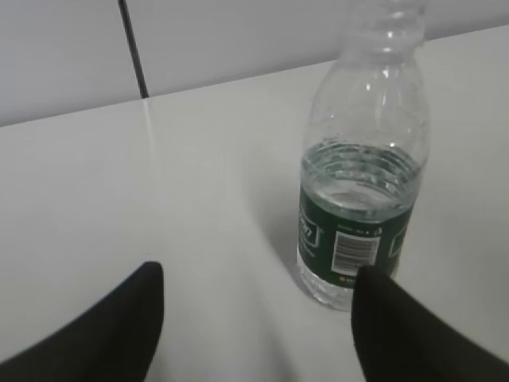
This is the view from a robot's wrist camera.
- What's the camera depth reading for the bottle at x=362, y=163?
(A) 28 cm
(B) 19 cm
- (B) 19 cm
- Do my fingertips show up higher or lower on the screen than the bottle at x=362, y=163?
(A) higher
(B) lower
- (B) lower
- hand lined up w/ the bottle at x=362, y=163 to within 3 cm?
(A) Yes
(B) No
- (B) No
